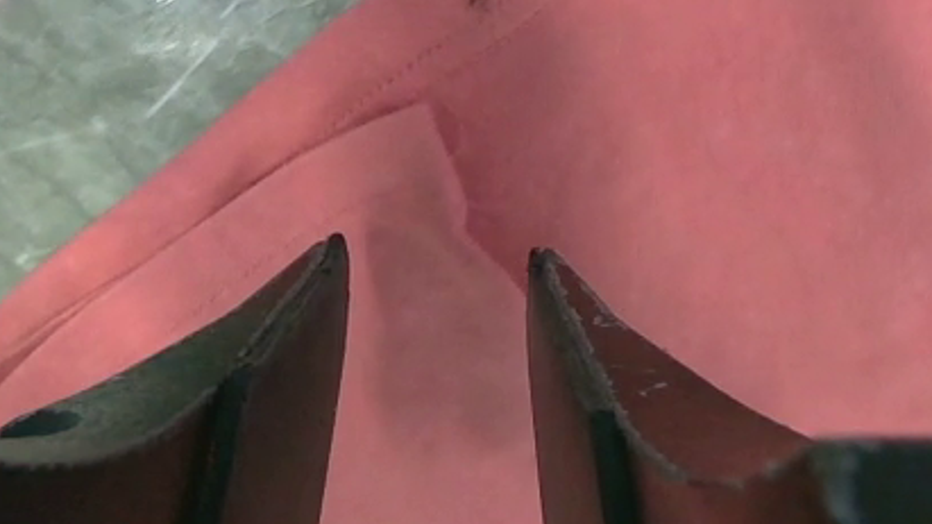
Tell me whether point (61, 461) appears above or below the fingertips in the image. below
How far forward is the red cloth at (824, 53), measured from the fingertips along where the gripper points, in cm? 4.3 centimeters
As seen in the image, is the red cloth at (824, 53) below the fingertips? no
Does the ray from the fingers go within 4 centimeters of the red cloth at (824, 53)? no
